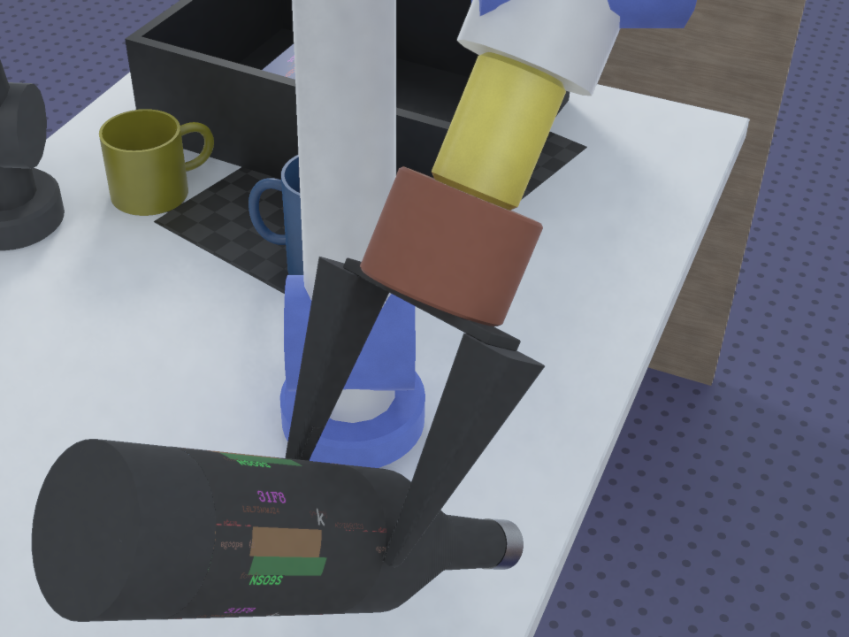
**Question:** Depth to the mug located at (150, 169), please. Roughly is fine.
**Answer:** 4 ft

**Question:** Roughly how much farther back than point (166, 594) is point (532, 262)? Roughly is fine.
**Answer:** 2 ft

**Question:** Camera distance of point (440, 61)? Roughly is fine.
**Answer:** 5 ft

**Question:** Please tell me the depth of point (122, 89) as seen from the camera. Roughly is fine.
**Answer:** 5 ft

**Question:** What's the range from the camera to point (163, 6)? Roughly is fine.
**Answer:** 10 ft

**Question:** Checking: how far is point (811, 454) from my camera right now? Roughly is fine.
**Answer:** 6 ft

